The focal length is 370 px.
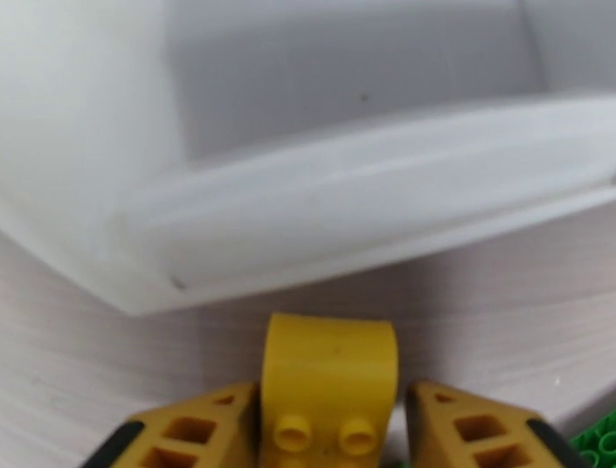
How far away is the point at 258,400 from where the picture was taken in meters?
0.083

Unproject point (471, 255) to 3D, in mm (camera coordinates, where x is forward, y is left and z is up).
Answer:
(90, -43, -6)

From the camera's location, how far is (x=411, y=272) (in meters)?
0.092

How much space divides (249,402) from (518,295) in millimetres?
80

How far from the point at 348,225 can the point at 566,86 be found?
74mm

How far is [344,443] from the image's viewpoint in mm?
75

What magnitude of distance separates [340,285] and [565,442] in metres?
0.068

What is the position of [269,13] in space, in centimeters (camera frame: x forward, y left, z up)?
(7.8, 1.0, 5.5)

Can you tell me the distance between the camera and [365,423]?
0.077 m

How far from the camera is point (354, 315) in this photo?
9.5 cm

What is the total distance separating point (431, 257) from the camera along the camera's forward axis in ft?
0.298

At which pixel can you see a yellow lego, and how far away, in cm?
(328, 360), 8.0 cm

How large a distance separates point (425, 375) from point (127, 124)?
0.110m

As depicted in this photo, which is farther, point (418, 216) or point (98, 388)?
point (98, 388)

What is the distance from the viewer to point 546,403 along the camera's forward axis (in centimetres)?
10.1

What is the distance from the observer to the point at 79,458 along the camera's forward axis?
0.370ft

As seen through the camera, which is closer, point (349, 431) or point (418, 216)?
point (418, 216)

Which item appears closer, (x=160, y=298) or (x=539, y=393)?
(x=160, y=298)
